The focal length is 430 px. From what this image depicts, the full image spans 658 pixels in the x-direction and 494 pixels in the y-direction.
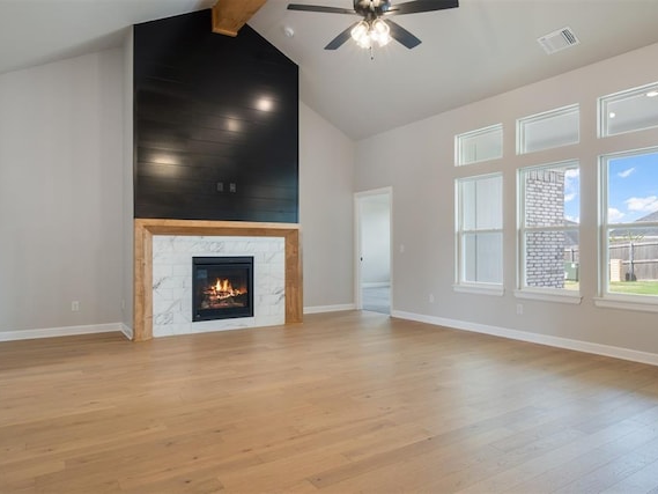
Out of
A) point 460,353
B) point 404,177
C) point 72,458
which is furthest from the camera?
point 404,177

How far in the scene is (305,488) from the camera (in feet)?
6.70

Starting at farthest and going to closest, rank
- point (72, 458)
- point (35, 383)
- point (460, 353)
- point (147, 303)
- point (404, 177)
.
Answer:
point (404, 177)
point (147, 303)
point (460, 353)
point (35, 383)
point (72, 458)

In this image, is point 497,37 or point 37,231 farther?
point 37,231

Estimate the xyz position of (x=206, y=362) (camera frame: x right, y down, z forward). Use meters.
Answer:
(-1.24, 1.17, 4.35)

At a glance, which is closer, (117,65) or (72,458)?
(72,458)

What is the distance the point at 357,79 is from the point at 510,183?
2683mm

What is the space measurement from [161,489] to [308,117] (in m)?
6.58

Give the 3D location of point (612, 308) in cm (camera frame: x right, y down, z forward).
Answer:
(300, 65, 444)

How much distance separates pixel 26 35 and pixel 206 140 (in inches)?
83.2

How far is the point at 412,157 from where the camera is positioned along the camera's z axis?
686 centimetres

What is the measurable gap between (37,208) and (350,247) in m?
4.83

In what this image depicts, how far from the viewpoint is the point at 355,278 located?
801cm

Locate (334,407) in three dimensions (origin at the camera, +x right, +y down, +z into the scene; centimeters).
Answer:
(4, 116, 308)

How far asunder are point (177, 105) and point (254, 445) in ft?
15.0

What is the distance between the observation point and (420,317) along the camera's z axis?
6.70 metres

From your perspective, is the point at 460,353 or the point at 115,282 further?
the point at 115,282

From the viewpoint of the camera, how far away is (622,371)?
153 inches

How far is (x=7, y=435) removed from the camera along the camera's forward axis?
267 centimetres

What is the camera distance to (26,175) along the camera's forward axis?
5.47 m

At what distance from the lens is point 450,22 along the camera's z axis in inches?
185

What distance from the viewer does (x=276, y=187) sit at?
6.32 metres

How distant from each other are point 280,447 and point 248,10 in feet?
16.3
